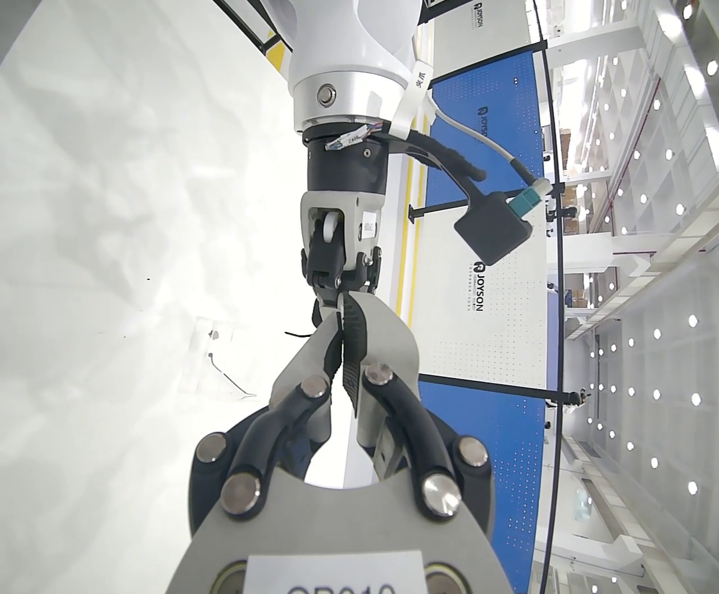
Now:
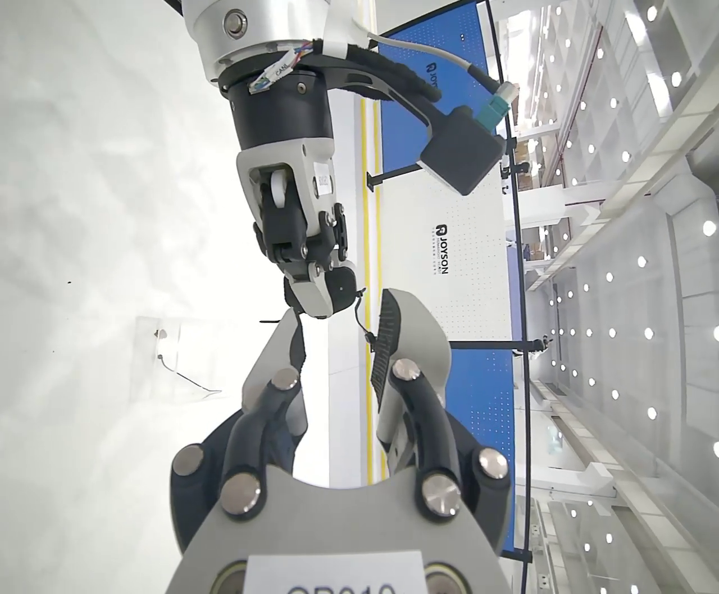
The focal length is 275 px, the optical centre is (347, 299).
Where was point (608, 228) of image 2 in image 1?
[658, 281]
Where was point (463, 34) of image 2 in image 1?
[517, 77]
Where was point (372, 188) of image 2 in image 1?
[412, 220]
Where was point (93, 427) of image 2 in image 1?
[145, 410]
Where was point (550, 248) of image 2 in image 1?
[595, 297]
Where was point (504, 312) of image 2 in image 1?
[540, 358]
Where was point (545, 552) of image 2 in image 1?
out of view
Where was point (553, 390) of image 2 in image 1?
[587, 450]
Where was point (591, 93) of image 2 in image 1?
[645, 143]
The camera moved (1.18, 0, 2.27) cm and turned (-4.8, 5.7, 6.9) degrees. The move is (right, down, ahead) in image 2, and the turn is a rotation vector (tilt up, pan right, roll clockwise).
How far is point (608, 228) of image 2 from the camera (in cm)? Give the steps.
Same point in image 1: (658, 281)
Lens distortion: too large to triangulate
Depth ≈ 534.5 cm
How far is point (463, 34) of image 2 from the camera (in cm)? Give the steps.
Same point in image 1: (517, 77)
Lens distortion: too large to triangulate
Depth ≈ 189.2 cm
